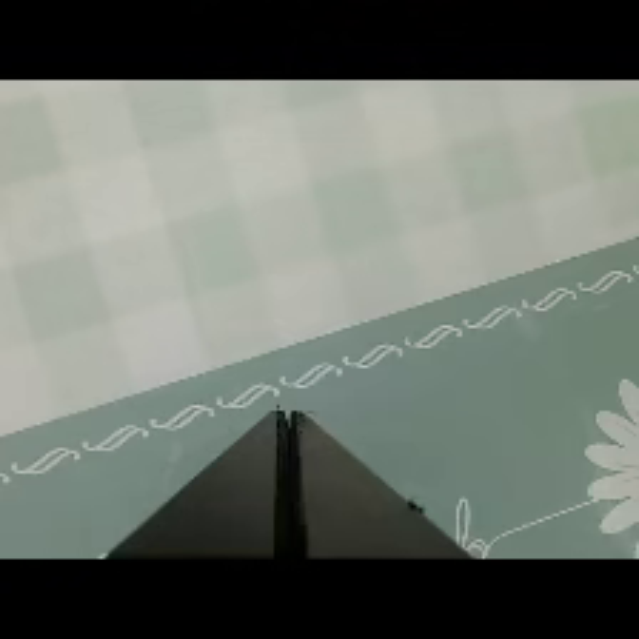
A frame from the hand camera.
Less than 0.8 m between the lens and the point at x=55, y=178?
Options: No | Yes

Yes

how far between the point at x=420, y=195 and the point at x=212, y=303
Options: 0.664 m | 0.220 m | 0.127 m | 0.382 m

0.127 m

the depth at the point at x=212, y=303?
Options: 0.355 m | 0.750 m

0.355 m

